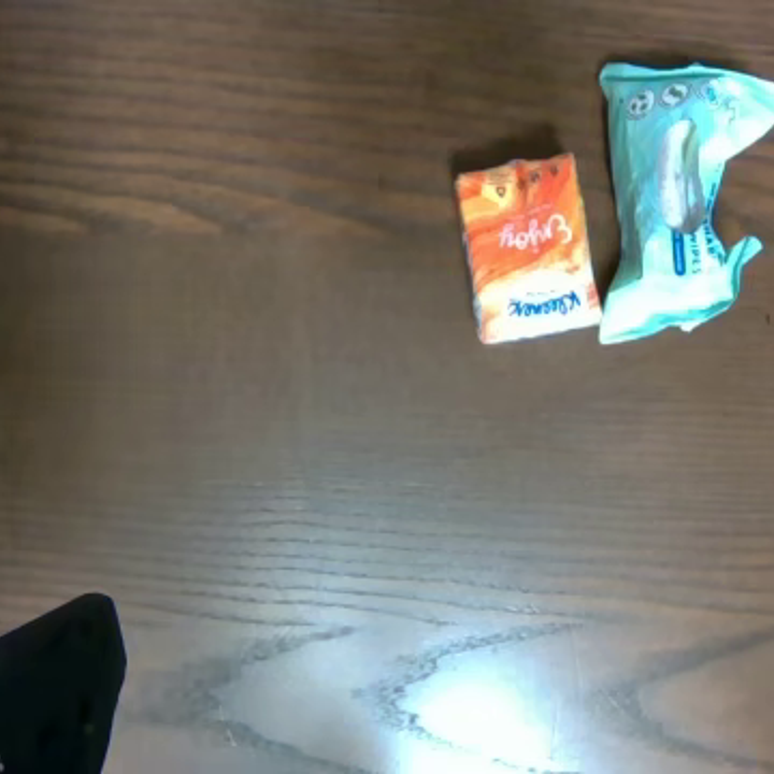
the small orange packet physical width:
4.9cm
the small orange packet depth estimate:
29.5cm
length estimate for the small orange packet:
7.4cm
